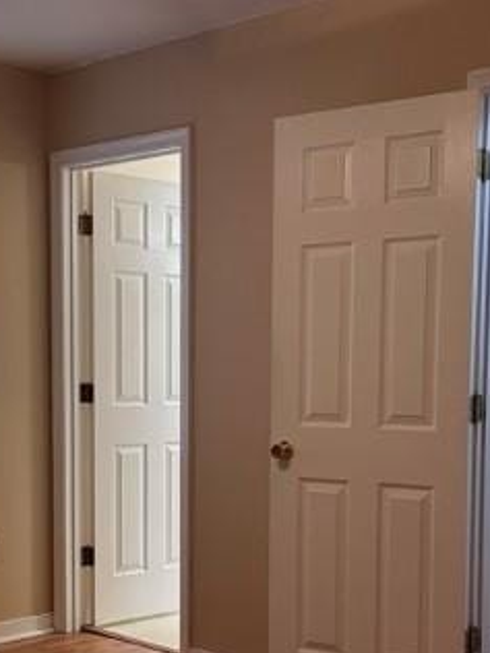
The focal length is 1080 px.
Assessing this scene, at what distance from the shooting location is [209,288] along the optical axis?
4.40 m

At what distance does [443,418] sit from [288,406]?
635mm

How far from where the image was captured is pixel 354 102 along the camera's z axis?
156 inches

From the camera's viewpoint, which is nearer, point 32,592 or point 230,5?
point 230,5

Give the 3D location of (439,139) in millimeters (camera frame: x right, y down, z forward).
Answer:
(630, -599, 3643)

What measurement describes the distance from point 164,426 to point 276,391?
1477 mm

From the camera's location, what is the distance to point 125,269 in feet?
17.2

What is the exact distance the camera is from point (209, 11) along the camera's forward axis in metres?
4.18

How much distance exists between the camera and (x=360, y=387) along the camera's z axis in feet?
12.4

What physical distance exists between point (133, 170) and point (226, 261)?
116 cm

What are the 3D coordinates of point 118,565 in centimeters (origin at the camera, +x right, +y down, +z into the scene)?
(-62, 116, 515)

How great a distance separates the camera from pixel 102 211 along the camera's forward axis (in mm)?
5139

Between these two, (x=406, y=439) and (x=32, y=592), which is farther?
(x=32, y=592)

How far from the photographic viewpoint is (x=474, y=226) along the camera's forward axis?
3572mm

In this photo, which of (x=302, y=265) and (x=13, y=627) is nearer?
(x=302, y=265)

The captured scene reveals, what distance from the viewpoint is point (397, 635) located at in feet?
12.0

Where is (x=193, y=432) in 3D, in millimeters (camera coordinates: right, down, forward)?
(-214, 441, 4424)

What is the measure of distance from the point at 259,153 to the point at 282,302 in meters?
0.63

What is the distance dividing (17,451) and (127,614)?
99cm

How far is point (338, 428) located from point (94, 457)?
1.65 metres

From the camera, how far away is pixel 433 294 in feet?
12.0
